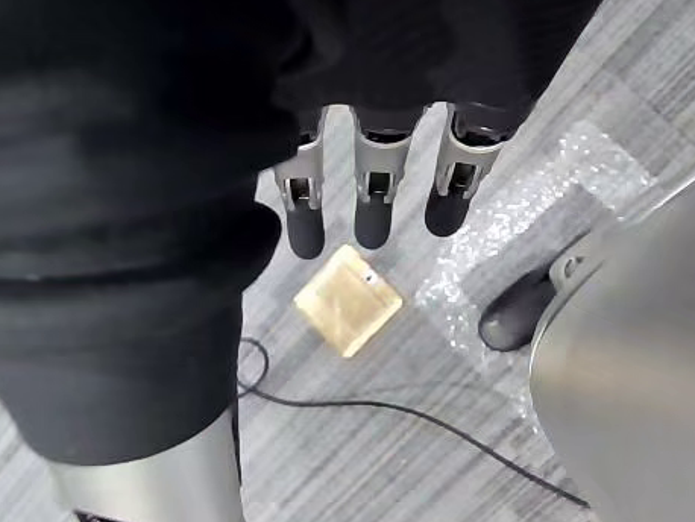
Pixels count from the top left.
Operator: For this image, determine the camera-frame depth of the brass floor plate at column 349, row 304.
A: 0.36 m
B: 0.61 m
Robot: B
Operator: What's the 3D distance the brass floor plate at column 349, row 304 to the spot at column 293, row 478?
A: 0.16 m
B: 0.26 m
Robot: B
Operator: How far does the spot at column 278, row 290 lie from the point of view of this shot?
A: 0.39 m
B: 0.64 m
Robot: B
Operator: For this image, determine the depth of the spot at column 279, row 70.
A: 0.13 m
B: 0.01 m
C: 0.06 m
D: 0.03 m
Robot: C
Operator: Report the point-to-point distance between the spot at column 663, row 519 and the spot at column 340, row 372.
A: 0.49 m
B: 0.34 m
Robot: A
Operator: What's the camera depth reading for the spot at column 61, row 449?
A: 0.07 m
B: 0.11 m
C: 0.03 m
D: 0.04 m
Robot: A
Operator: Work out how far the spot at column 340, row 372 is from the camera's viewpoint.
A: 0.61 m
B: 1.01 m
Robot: A
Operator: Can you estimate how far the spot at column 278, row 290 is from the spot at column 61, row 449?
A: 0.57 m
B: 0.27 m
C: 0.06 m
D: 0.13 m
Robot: A
